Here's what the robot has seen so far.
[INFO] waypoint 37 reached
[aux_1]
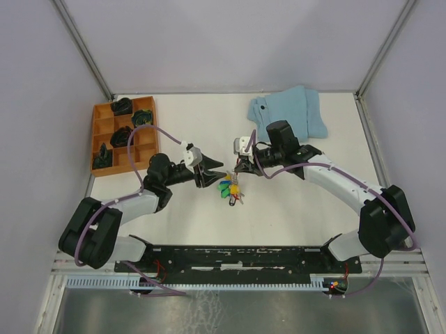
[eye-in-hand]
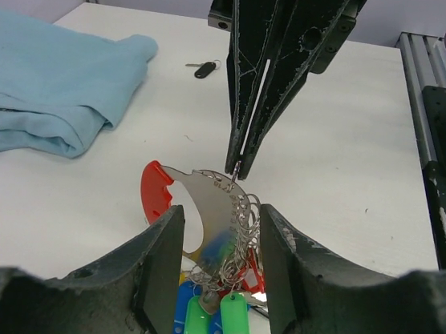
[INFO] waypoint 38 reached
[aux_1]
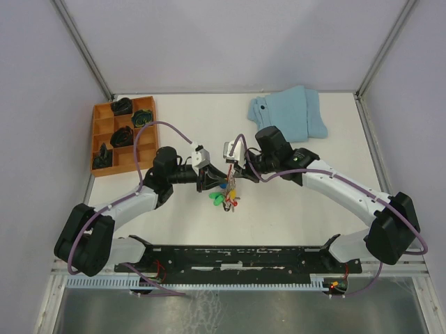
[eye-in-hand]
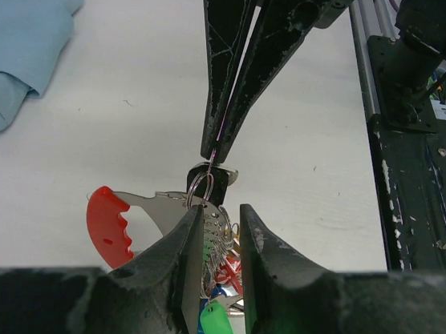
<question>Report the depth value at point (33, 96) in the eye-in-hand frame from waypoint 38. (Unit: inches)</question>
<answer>15.0</answer>
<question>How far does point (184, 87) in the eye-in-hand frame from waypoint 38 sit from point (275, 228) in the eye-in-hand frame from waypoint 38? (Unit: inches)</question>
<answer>8.6</answer>
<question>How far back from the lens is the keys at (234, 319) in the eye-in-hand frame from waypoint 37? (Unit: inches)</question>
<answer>9.9</answer>
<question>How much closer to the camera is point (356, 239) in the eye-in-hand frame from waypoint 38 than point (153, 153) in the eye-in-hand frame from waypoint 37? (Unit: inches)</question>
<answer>3.6</answer>
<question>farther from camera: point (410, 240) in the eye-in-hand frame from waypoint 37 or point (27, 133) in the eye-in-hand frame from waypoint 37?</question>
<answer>point (27, 133) in the eye-in-hand frame from waypoint 37</answer>
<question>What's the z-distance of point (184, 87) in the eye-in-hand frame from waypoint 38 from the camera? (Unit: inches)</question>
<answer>16.3</answer>
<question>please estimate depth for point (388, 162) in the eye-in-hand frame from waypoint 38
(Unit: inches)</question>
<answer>14.5</answer>
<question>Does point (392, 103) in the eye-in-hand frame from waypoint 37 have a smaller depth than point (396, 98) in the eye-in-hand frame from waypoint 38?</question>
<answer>No.</answer>
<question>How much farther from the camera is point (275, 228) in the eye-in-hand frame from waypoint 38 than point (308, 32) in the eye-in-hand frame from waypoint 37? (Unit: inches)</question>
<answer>7.3</answer>
